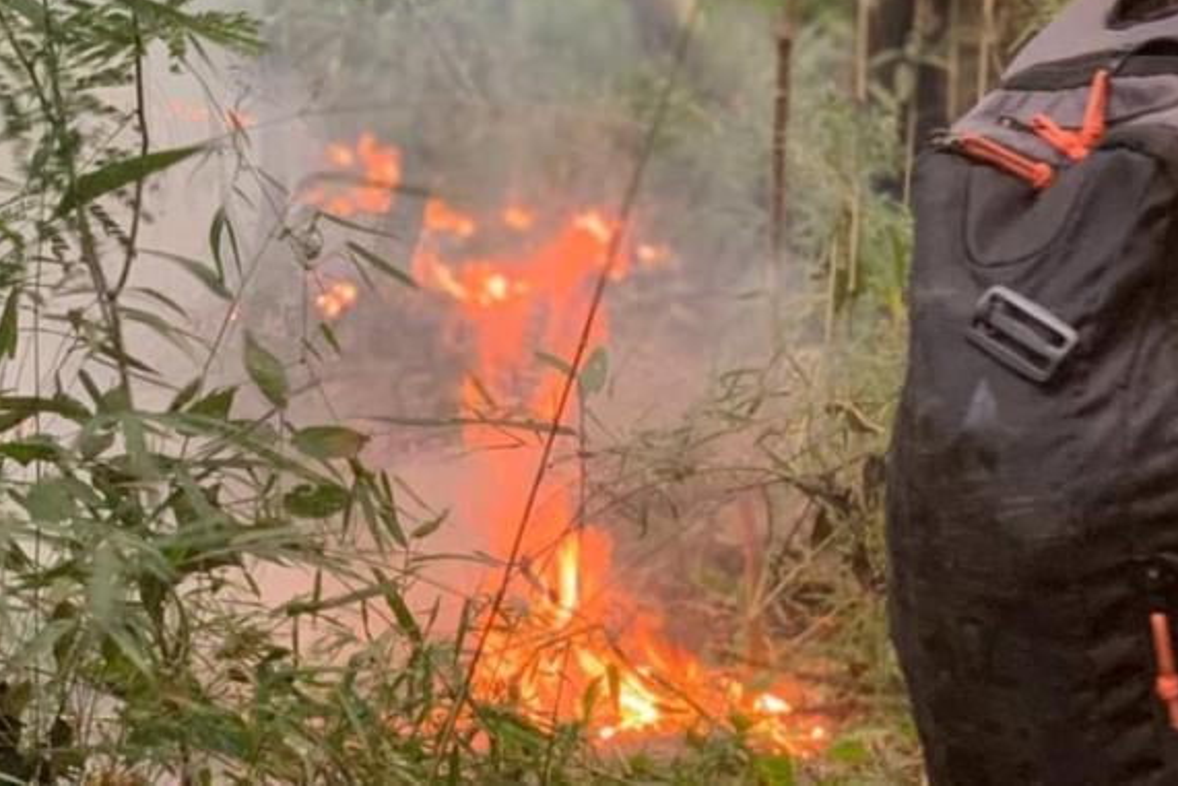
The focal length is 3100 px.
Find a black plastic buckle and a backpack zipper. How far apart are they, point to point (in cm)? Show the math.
Black plastic buckle: at (1022, 335), depth ≈ 159.7 cm
Backpack zipper: at (1166, 657), depth ≈ 159.9 cm
Offset in the image plane ≈ 18.2 cm
Depth offset = 159.9 - 159.7 = 0.2 cm
Distance = √(offset in the image plane² + depth offset²) = √(18.2² + 0.2²) = 18.2 cm
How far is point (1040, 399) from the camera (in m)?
1.594
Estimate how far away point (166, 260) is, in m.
2.223
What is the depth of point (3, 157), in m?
2.081
